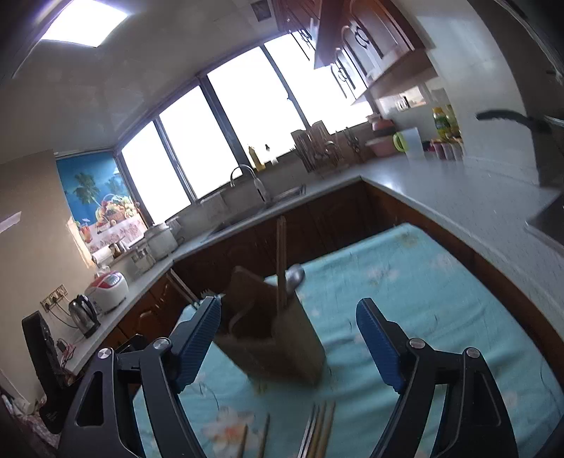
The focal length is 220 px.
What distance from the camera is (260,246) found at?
1.371 m

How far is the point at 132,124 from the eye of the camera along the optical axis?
169.0cm

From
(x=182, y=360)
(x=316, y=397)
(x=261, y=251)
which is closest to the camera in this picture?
(x=182, y=360)

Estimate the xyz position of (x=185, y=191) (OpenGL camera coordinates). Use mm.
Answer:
(-1036, 513, -2015)

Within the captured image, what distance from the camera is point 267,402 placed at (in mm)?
268

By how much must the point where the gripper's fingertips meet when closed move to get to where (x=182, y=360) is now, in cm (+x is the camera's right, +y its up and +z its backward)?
(-4.1, -0.8, 6.2)

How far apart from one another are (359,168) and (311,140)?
40.2 centimetres

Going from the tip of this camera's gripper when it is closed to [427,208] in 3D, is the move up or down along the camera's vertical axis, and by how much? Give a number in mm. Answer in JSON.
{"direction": "up", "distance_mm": 122}

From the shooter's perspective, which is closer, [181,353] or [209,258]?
[181,353]

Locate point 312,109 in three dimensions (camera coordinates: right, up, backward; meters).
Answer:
(0.221, 1.163, -1.644)

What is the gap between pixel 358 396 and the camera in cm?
22.0

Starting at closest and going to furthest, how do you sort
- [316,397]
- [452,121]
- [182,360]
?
[182,360]
[316,397]
[452,121]

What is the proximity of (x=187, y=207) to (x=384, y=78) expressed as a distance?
1.975 m

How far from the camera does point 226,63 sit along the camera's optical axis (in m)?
1.506

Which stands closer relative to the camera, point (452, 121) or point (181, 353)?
point (181, 353)

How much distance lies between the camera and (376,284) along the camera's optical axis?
1.331 feet

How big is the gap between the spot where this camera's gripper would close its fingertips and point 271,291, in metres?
0.155

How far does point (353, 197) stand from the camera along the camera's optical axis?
1.198 m

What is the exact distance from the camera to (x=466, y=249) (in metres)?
0.331

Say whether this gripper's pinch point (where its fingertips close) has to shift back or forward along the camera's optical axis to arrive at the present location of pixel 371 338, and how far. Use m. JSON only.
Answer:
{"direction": "back", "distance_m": 0.039}

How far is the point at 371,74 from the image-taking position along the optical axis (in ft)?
2.650

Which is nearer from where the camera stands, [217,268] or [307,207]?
[307,207]

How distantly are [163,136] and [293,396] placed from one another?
2.418 meters

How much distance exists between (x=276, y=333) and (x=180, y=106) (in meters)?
2.344

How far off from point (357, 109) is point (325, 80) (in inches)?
15.50

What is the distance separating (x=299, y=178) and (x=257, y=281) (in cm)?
154.3

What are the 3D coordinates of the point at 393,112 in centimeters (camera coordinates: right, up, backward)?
(82.8, 100.2, -132.1)
